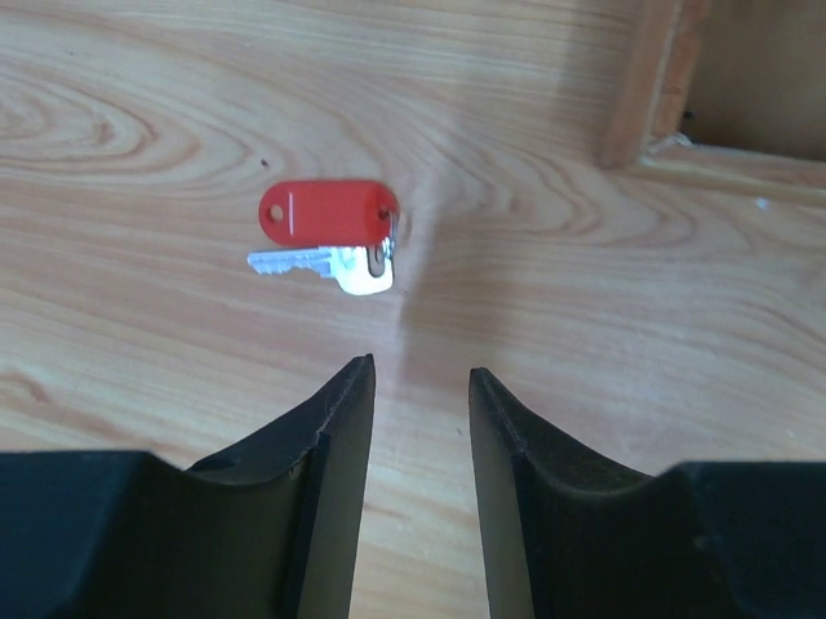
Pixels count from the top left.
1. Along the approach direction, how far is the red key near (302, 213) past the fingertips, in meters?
Looks like 0.055 m.
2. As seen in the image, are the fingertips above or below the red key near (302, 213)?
The fingertips appear below the red key near (302, 213) in the image.
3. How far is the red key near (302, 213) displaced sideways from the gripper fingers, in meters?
I'd say 0.041 m to the left.
